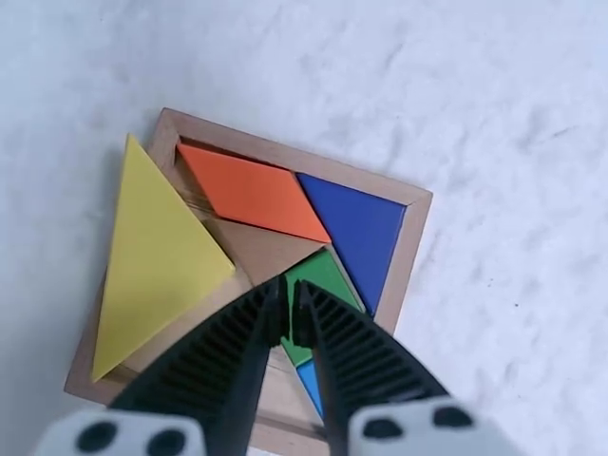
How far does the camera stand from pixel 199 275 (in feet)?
0.578

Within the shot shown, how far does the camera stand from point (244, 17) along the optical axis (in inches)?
7.73

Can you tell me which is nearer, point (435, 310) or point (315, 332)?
point (315, 332)

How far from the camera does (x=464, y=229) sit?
0.634ft

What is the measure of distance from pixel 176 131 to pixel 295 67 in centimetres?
6.1

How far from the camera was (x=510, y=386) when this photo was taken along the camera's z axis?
18.9cm

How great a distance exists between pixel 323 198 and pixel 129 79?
4.00 inches

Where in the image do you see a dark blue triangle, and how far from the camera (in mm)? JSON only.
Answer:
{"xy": [366, 234], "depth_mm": 185}

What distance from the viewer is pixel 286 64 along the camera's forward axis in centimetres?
19.5

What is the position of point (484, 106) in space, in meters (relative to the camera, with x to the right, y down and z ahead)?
(0.084, -0.052, 0.197)

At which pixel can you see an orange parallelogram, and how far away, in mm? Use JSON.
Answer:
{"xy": [255, 195], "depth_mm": 183}

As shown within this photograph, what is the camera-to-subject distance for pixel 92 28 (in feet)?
0.651

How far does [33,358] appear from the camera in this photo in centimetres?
18.3

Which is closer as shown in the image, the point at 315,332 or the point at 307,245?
the point at 315,332

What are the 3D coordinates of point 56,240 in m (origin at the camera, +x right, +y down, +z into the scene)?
(-0.104, 0.008, 0.186)

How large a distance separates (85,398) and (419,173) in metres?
0.170

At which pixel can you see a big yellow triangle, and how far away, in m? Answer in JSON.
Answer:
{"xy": [157, 256], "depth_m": 0.175}

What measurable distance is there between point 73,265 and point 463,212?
0.172 meters

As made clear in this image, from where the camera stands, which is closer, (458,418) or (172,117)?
(458,418)

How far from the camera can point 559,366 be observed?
19.1cm
